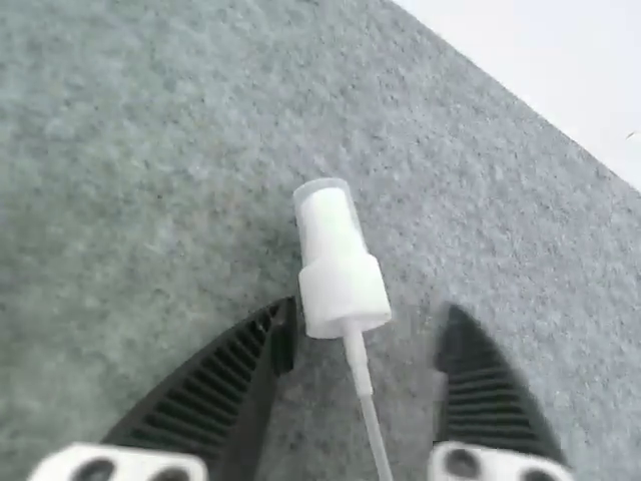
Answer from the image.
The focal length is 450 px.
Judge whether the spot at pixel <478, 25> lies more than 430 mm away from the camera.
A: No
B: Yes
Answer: A: No
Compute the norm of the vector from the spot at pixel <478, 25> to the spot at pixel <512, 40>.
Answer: 20 mm
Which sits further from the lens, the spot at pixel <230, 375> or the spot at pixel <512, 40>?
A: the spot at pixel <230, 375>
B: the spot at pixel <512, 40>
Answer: B: the spot at pixel <512, 40>
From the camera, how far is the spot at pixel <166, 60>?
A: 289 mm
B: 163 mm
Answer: B: 163 mm
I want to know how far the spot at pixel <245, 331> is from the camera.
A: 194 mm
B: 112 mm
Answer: B: 112 mm
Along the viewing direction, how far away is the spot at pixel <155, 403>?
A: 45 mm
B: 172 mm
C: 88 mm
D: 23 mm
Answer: C: 88 mm
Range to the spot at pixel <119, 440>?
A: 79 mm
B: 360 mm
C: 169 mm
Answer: A: 79 mm
